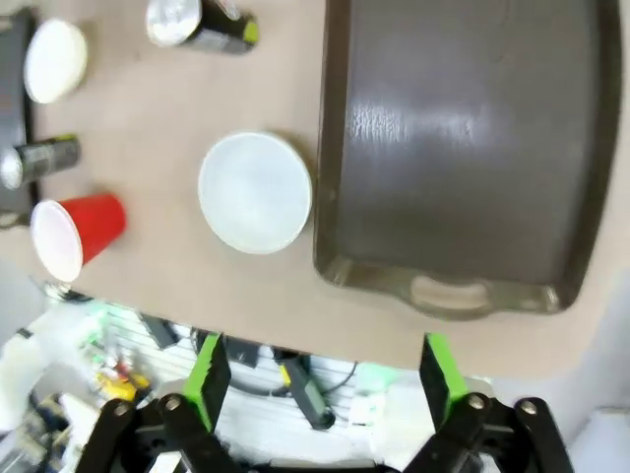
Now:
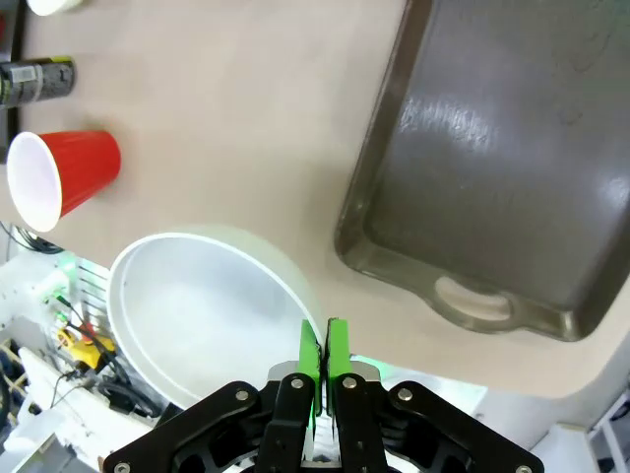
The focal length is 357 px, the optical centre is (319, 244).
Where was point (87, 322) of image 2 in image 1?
[121, 362]
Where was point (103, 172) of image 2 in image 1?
[112, 228]
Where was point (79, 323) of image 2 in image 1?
[114, 364]
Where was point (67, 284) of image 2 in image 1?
[100, 330]
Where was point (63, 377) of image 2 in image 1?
hidden
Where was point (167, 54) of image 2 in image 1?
[149, 124]
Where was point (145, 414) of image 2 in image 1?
hidden
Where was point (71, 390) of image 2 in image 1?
hidden
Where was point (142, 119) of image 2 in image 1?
[138, 179]
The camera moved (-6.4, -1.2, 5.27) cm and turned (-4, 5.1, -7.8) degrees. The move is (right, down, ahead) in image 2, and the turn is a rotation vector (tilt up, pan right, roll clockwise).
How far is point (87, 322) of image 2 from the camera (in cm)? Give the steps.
In image 1: (121, 362)
Lens distortion: too large to triangulate
Depth by eye ≈ 67.6 cm
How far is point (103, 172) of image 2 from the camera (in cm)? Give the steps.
In image 1: (112, 228)
Lens distortion: too large to triangulate
Depth by eye ≈ 32.1 cm
